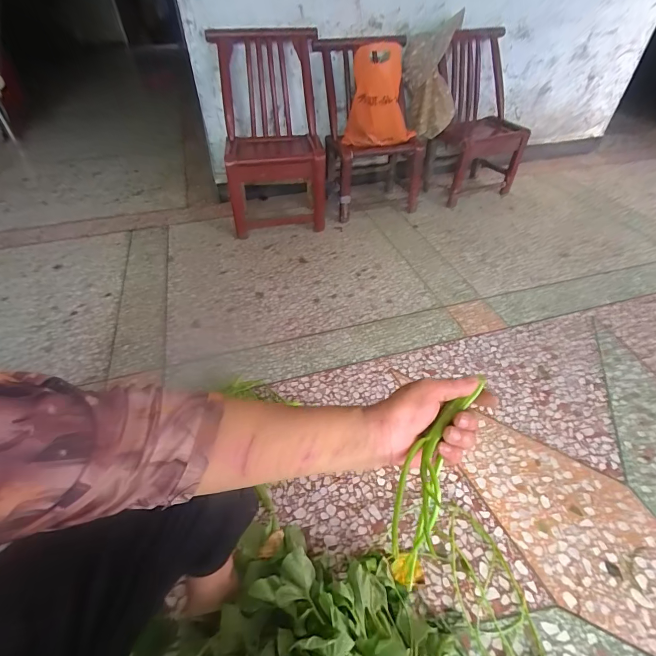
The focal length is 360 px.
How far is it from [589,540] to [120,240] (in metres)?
1.77

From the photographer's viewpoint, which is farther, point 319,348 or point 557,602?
point 319,348

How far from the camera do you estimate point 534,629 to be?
0.61 meters

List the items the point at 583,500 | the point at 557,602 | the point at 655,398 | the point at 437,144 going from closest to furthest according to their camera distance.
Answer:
the point at 557,602
the point at 583,500
the point at 655,398
the point at 437,144

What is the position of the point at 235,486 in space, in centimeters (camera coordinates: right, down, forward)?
(-8.4, 14.4, 32.7)

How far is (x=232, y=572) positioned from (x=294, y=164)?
129.9 cm

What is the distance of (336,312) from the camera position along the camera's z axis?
1.20 meters

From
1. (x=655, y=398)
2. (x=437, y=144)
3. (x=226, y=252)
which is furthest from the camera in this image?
(x=437, y=144)

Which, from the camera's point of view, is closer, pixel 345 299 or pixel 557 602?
pixel 557 602

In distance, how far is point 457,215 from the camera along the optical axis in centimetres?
168.5

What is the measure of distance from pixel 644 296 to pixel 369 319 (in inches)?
38.07

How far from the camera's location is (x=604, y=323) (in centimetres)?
114.4

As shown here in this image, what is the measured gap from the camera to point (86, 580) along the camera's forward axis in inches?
12.80

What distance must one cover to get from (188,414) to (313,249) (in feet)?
4.13

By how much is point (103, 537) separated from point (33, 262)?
149.1 cm

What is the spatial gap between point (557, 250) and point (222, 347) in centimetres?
135.4

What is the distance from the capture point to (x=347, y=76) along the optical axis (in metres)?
1.63

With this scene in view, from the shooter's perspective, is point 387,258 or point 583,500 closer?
point 583,500

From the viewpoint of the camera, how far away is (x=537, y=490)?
773mm

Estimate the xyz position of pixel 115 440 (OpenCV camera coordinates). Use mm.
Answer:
(-160, 85, 272)

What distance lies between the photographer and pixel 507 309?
3.889 feet

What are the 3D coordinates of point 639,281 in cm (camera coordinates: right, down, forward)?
(113.2, -16.7, 131.0)

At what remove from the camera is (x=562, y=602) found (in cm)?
63.8
